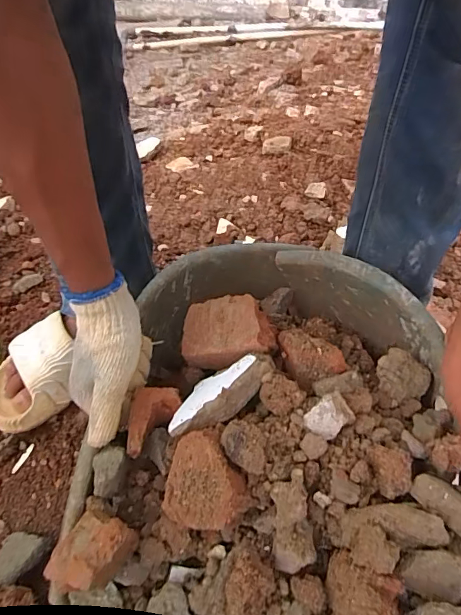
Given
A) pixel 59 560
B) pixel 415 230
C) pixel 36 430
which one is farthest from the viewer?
pixel 36 430

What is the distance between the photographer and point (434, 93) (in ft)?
1.290

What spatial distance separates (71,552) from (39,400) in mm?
260

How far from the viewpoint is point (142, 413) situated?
399 mm

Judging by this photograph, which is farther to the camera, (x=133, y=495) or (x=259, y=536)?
(x=133, y=495)

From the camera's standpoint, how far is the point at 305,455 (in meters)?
0.362

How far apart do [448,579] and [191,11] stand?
2.728 metres

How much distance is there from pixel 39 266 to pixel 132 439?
548 millimetres

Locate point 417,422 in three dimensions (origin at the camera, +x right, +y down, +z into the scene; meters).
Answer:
(0.169, 0.104, 0.393)

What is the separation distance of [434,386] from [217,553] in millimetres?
251

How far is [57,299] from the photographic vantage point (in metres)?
0.740

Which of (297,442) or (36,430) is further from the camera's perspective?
(36,430)

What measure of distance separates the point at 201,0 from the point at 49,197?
2551mm

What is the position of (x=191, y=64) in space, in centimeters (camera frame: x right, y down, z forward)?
(-16.2, -101.0, 180.5)

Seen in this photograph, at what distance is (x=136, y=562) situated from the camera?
0.356m

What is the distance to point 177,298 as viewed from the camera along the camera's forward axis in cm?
53.1

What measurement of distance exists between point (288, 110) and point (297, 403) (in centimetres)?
116.2

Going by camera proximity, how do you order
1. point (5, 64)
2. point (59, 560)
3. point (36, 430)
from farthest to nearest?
point (36, 430) > point (59, 560) > point (5, 64)

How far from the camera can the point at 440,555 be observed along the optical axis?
31.7cm

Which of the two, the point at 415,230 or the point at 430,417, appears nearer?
the point at 430,417

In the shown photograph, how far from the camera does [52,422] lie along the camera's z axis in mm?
566

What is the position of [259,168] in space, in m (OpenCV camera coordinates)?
(0.067, -0.318, 0.994)

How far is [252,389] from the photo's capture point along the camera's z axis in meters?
0.387
